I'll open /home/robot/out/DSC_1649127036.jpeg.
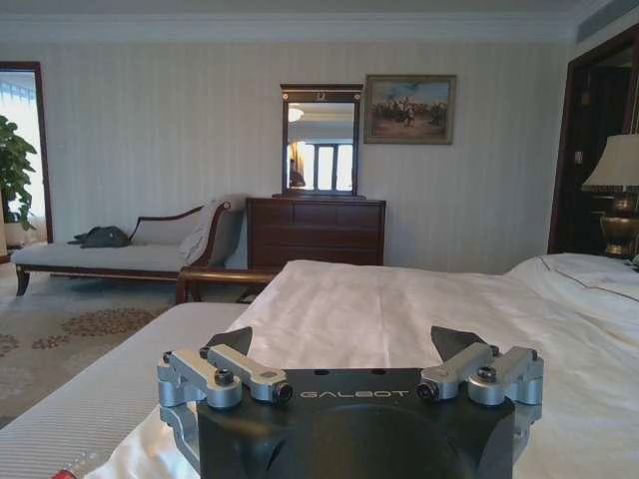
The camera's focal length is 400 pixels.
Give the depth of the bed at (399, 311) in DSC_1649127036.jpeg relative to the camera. 1.15 m
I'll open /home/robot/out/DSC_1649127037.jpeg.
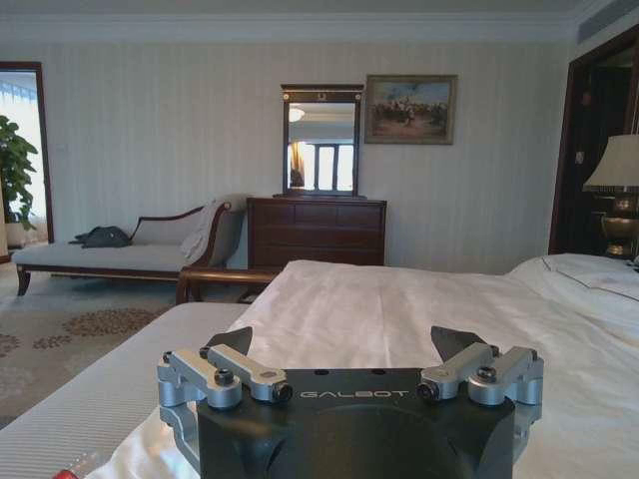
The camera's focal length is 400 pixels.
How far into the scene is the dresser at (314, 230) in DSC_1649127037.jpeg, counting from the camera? 3.28 m
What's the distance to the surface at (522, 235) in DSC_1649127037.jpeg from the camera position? 3.62 m
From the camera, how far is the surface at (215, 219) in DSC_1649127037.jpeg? 3.04 m
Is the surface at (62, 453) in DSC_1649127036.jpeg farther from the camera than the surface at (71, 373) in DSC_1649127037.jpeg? no
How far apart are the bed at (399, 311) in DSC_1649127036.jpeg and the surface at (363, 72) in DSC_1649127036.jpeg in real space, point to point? 2.93 m
